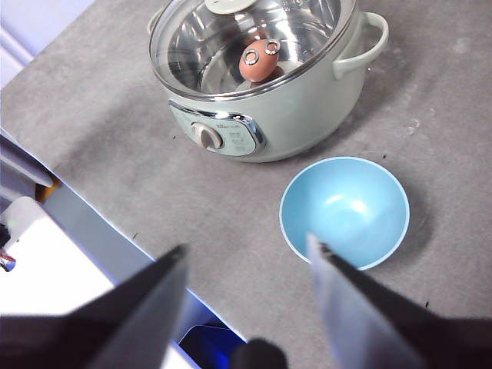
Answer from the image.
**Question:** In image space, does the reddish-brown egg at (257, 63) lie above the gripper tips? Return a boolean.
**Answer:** true

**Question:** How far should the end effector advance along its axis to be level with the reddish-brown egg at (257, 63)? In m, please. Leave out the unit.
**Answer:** 0.335

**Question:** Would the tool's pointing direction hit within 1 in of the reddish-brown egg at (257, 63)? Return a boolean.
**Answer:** false

